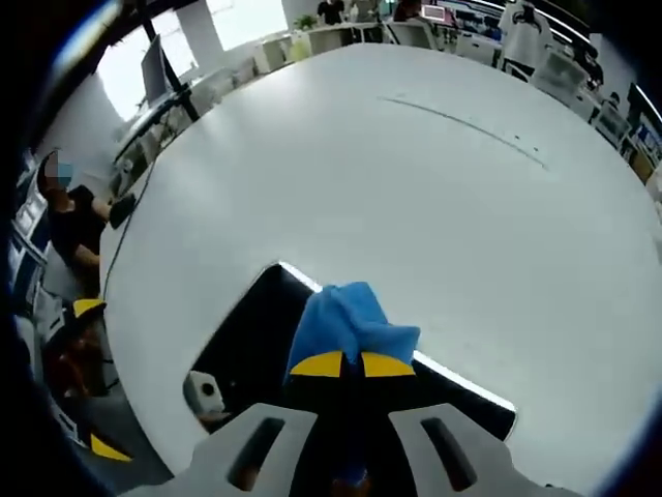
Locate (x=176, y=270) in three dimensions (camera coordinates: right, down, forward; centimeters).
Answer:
(-18.6, 2.0, 19.4)

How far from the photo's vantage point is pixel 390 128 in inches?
9.44

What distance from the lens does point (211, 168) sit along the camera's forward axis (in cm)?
26.9

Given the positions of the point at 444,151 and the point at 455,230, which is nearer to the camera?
the point at 455,230

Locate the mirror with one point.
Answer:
[248, 343]

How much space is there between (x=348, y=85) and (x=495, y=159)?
30.7cm

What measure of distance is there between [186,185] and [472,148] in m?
0.403

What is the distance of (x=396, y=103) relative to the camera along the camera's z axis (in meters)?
0.274

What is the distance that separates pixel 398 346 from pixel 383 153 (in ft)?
0.635

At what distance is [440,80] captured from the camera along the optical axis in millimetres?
320

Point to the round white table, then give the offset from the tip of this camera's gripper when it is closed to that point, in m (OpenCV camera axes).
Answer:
(415, 185), offset (0.058, -0.119, 0.064)

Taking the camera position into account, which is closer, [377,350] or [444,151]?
[377,350]

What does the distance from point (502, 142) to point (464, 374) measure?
28.8 centimetres

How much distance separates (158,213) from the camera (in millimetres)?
252

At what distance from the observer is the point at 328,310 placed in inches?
5.06

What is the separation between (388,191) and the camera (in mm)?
193

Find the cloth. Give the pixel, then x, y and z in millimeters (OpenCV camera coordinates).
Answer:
(350, 320), at (5, 38, 120)

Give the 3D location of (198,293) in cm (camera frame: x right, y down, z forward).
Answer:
(-13.9, 3.9, 17.6)

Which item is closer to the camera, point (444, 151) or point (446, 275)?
point (446, 275)

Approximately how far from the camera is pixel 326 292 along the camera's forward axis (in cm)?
13.3
